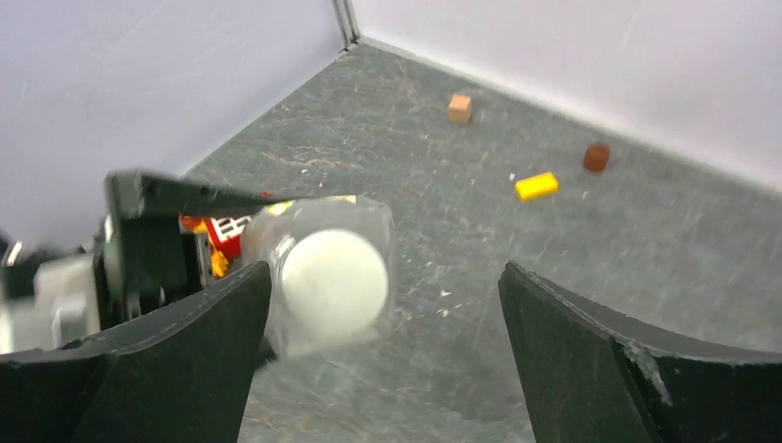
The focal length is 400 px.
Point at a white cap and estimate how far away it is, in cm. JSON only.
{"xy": [333, 281], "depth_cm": 14.2}
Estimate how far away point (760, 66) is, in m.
0.434
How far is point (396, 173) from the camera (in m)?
0.608
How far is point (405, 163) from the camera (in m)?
0.616
